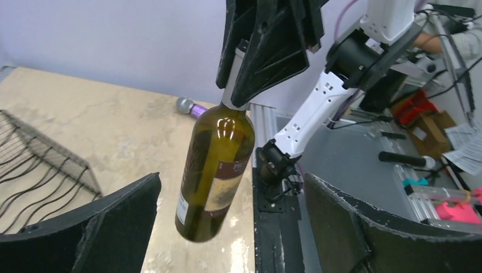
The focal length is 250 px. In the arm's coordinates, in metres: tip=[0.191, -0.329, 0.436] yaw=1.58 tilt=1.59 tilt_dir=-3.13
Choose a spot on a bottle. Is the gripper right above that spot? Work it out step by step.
Bottle: pixel (221, 145)
Spot straight below the gripper: below the image
Gap right in the image ≈ 0.001 m
Gap up in the image ≈ 0.090 m
Image right, in the arm's axes = (cos(yaw), sin(yaw)) = (cos(1.58), sin(1.58)) = (-0.009, 1.000)
Image up, in the arm's axes = (-sin(yaw), cos(yaw)) = (-1.000, -0.009)
Move = gap right · image right + gap up · image up = 0.001 · (-0.009, 1.000) + 0.090 · (-1.000, -0.009) = (-0.090, 0.000) m
New position = tip + move = (0.191, -0.329) + (-0.090, 0.000) = (0.101, -0.329) m
Distance to move = √((-0.090)² + 0.000²) = 0.090 m
Lined up (within 0.02 m)? 0.090 ≥ 0.02, so no
